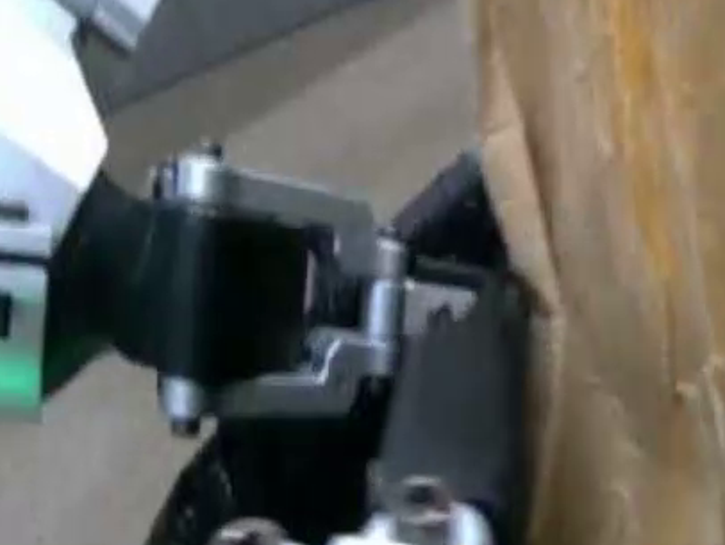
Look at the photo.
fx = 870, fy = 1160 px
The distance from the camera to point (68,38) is 19.7 cm.
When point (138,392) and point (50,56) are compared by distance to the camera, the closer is point (50,56).
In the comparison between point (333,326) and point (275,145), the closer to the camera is point (333,326).
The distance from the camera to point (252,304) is 18.8 cm.
